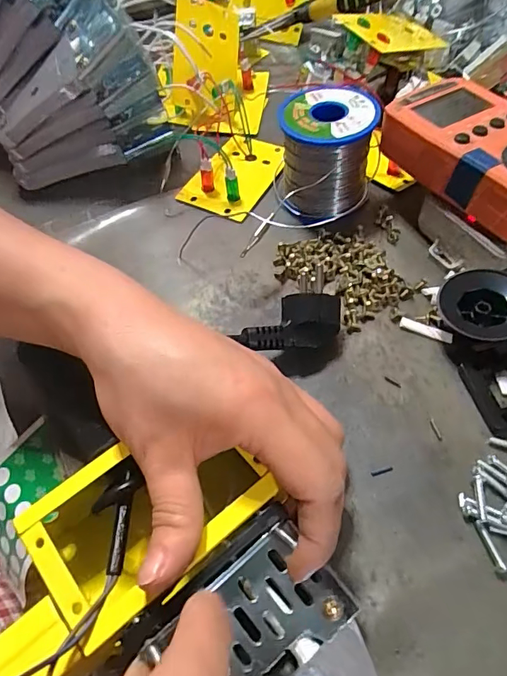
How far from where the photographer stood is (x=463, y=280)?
0.859 ft

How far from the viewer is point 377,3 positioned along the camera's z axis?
1.329ft

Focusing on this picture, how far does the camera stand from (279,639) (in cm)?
16.8

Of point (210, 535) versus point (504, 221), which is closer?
point (210, 535)

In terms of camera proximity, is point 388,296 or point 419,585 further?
point 388,296

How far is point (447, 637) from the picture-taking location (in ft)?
0.600

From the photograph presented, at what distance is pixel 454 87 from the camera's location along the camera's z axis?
300mm

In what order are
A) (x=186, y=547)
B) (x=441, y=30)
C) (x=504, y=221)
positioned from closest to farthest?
1. (x=186, y=547)
2. (x=504, y=221)
3. (x=441, y=30)

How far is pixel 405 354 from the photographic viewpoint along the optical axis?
0.262 meters

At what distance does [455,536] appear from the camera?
205mm

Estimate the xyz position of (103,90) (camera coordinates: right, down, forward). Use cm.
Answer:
(-10.5, -17.3, 31.9)

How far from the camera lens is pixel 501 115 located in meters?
0.276

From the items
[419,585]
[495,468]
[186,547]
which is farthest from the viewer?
[495,468]

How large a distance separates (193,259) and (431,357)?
0.550ft

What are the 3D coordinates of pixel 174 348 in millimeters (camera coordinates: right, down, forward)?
(-31, 4, 173)

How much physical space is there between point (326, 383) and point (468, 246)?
12.9cm

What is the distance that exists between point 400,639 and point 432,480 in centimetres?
7.1

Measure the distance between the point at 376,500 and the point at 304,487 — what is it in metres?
0.072

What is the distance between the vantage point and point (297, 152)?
0.300 metres

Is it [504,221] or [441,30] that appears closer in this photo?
[504,221]

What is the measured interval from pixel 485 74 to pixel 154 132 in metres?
0.267

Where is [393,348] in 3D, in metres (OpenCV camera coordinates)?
(0.083, 0.006, 0.266)

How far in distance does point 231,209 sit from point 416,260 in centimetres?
13.9
